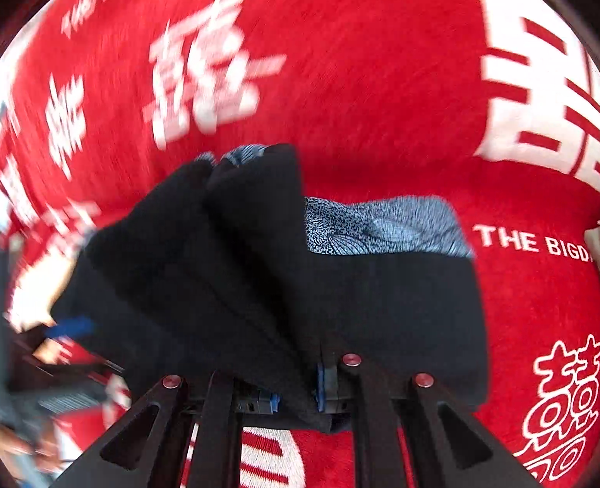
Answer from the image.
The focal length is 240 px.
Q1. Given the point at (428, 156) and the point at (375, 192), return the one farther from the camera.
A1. point at (375, 192)

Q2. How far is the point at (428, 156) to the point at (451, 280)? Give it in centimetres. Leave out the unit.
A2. 11.4

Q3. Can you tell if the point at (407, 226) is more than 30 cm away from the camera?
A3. No.

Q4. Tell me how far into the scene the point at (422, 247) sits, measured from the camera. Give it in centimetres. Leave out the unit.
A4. 17.6

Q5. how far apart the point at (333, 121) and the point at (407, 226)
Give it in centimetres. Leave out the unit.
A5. 10.7

